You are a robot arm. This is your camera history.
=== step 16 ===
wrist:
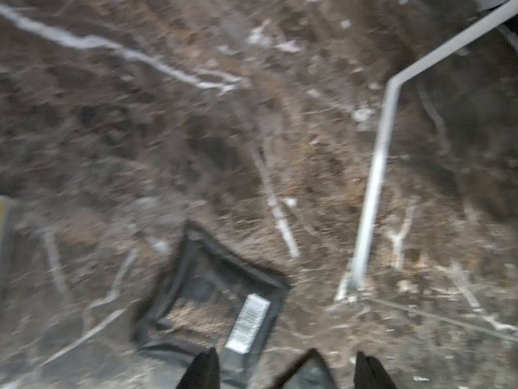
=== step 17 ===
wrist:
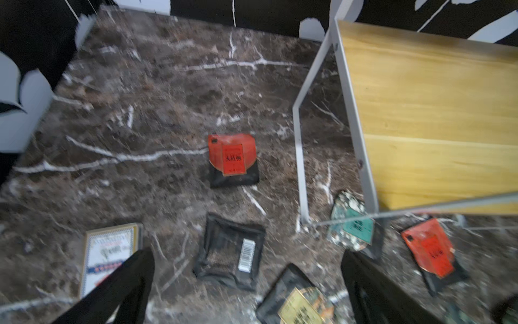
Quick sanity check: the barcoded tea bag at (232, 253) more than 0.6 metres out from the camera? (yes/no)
No.
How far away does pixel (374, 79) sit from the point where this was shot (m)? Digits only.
0.178
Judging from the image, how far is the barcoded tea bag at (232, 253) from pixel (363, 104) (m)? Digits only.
0.229
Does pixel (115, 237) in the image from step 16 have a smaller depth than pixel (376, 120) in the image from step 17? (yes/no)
No.
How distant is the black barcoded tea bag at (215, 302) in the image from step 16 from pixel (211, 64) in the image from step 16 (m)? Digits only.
0.160
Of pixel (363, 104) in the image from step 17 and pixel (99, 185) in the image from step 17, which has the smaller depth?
pixel (363, 104) in the image from step 17
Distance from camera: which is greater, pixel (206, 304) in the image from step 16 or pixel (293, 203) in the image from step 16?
pixel (293, 203) in the image from step 16
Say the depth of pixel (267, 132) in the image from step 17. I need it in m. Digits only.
0.331
